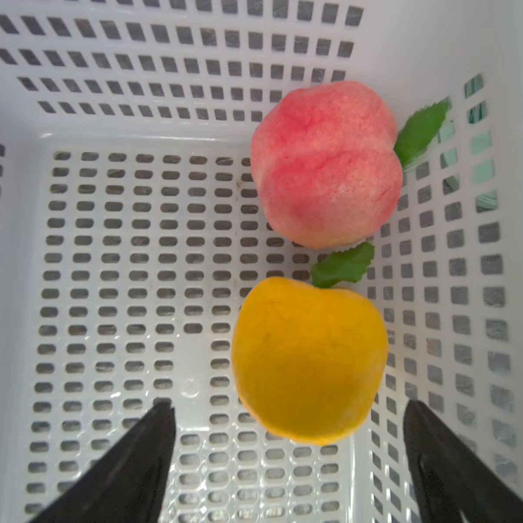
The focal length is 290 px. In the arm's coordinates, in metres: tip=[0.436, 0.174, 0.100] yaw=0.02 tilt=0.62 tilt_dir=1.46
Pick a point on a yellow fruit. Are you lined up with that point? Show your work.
Yellow fruit: at (308, 363)
Spot straight below the gripper: (284, 401)
Gap right in the picture: about 0.009 m
Gap up in the picture: about 0.014 m
Picture right, in the arm's axes = (cos(yaw), sin(yaw)) = (cos(0.02), sin(0.02)) = (1.000, 0.020)
Picture up, in the arm's axes = (-sin(yaw), cos(yaw)) = (-0.020, 1.000)
Move = gap right * picture right + gap up * picture up = 0.009 * (1.000, 0.020) + 0.014 * (-0.020, 1.000) = (0.009, 0.014) m
Target = tip + move = (0.436, 0.174) + (0.009, 0.014) = (0.445, 0.188) m
Length of the move = sqrt(0.009^2 + 0.014^2) = 0.017 m
Lined up (within 0.02 m)? 0.017 < 0.02, so yes
